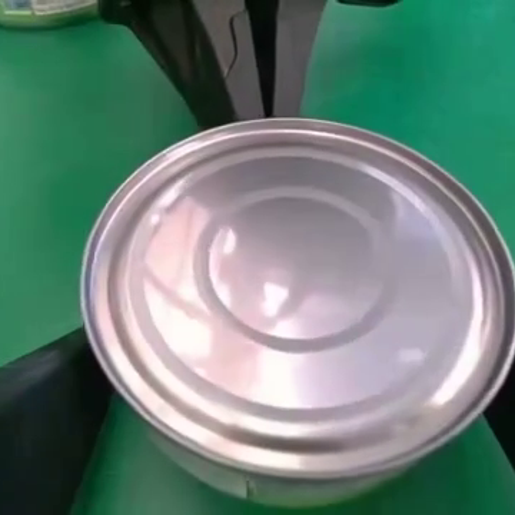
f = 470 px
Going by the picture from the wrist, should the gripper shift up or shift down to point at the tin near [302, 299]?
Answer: Up
